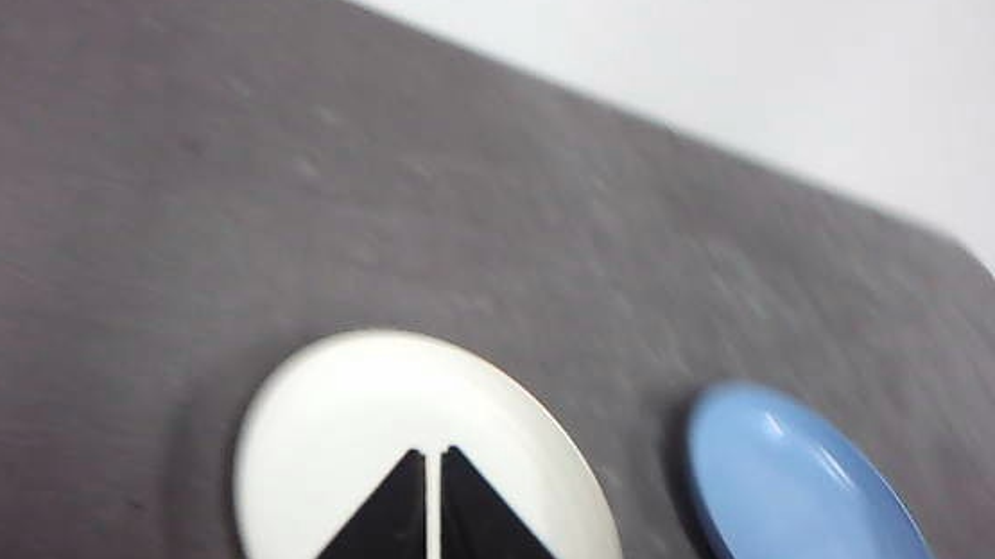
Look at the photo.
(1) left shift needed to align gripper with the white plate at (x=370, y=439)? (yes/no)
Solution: Yes.
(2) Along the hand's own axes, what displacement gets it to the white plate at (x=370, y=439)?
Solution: Left 3.4 centimeters; down 15.5 centimeters; forward 25.9 centimeters.
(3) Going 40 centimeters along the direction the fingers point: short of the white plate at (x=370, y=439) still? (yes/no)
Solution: No.
